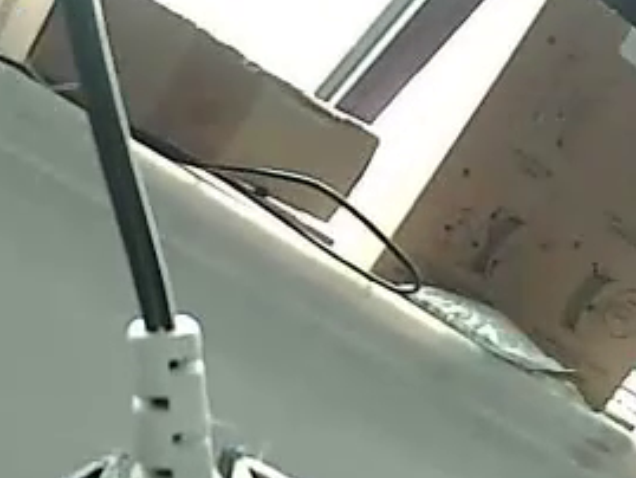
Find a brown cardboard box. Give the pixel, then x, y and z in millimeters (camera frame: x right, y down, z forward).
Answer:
[585, 192], at (150, -25, 627)

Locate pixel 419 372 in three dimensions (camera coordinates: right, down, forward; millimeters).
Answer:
(50, 66, 530)

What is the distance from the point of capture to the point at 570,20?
1.976ft

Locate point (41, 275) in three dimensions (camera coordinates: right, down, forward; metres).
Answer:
(-0.119, 0.015, 0.451)

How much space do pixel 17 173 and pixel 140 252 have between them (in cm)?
34.1

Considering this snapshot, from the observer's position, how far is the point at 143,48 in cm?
44.8

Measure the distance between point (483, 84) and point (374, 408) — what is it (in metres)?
0.195

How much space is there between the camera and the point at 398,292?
521mm

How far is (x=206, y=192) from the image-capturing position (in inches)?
18.24

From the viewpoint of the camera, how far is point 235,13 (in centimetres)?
92.4

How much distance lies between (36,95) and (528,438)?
311 millimetres

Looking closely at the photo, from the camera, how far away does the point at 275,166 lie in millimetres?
510

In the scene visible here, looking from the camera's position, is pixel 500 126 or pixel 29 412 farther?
pixel 500 126

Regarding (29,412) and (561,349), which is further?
(561,349)

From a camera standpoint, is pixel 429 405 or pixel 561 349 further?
pixel 561 349

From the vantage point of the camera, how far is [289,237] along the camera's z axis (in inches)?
19.23

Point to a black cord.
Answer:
(102,107)

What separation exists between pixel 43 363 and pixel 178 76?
0.139 meters

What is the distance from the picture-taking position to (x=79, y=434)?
48.0cm
